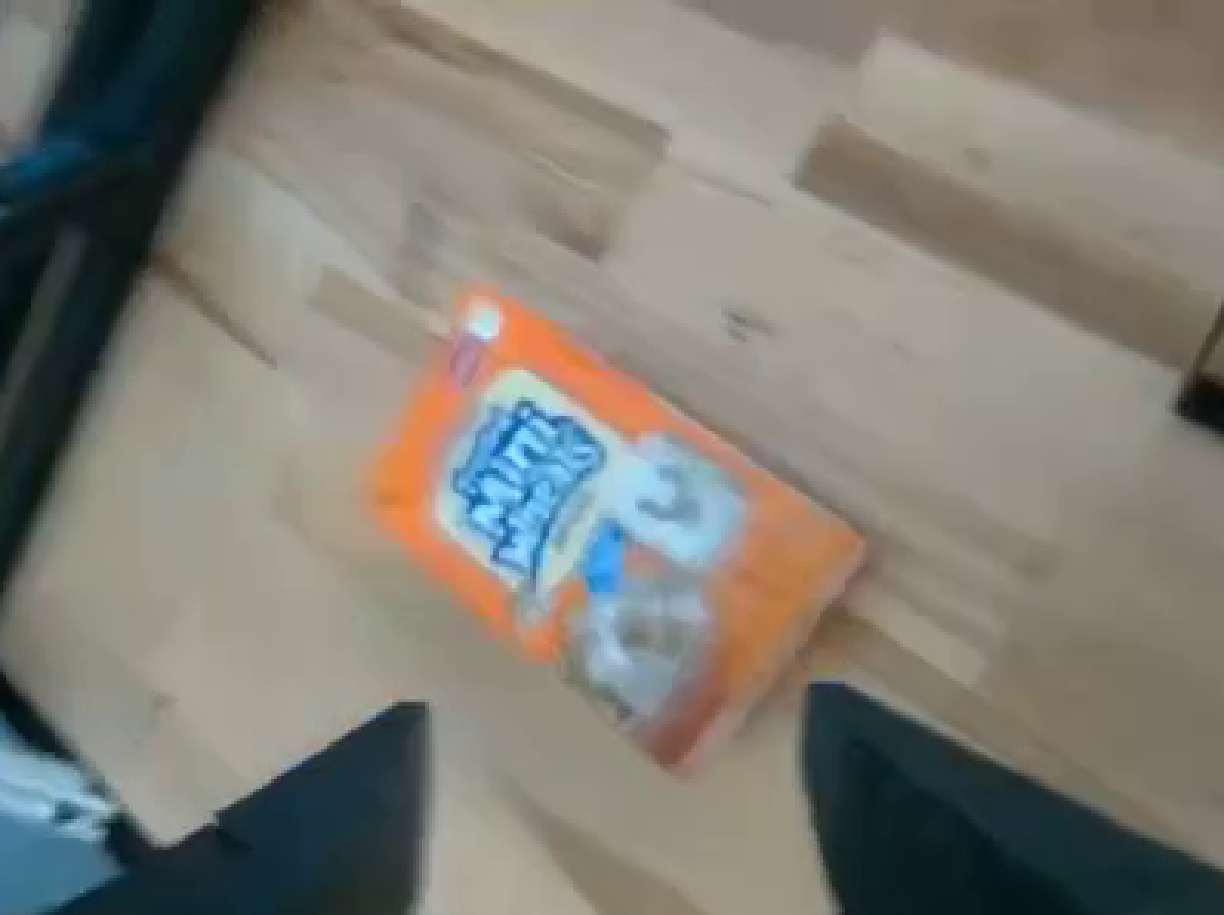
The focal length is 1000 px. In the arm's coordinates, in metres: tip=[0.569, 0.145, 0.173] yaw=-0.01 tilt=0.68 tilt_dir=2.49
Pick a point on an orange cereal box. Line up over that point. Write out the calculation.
Orange cereal box: at (615, 568)
Spot straight below the gripper: (930, 643)
Offset right in the image ~ -0.087 m
Offset up in the image ~ 0.019 m
Image right, in the arm's axes = (cos(yaw), sin(yaw)) = (cos(-0.01), sin(-0.01)) = (1.000, -0.010)
Image up, in the arm's axes = (-sin(yaw), cos(yaw)) = (0.010, 1.000)
Move = offset right * image right + offset up * image up = -0.087 * (1.000, -0.010) + 0.019 * (0.010, 1.000) = (-0.087, 0.020) m
Goal = tip + move = (0.569, 0.145) + (-0.087, 0.020) = (0.482, 0.165) m
Distance to move = sqrt((-0.087)**2 + 0.020**2) = 0.089 m
Lined up before moving (within 0.02 m)? 0.089 >= 0.02, so no
